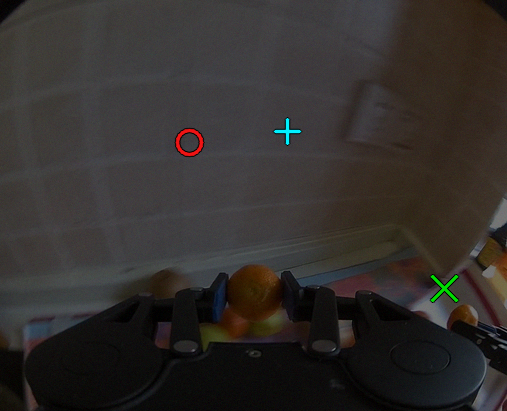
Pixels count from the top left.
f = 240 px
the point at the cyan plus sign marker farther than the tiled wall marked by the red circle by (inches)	1.3
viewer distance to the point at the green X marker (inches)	14.9
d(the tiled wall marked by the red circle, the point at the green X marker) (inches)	21.6
